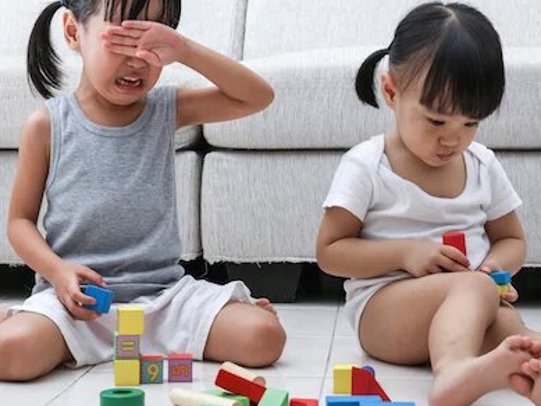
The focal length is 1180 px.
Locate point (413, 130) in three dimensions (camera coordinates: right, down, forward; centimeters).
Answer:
(18, -9, 150)

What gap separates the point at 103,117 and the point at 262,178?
442 mm

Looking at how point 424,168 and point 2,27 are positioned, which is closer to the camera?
point 424,168

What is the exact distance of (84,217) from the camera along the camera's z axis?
1612 millimetres

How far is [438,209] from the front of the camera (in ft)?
5.10

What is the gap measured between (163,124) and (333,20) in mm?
1001

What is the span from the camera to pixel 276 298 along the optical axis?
6.94 feet

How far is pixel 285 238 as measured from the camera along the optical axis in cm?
203

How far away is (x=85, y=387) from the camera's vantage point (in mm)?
1417

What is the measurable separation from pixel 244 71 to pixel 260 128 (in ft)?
1.26

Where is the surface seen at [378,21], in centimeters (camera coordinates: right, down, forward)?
(24, -40, 257)

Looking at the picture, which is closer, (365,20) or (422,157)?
(422,157)

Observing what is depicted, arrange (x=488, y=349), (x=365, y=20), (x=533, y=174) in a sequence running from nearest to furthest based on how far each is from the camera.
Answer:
(x=488, y=349), (x=533, y=174), (x=365, y=20)

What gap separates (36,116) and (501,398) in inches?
29.1

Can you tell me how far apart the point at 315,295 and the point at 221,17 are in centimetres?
75

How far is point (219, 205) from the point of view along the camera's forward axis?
205 cm

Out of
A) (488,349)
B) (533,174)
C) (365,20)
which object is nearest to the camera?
(488,349)

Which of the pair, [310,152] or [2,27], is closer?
[310,152]

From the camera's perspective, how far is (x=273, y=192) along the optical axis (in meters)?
2.03

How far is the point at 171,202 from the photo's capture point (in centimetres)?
168

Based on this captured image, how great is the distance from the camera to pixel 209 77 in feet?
5.24

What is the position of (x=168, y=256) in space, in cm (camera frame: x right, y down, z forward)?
(-14, 8, 166)

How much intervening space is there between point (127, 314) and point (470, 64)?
1.70 feet
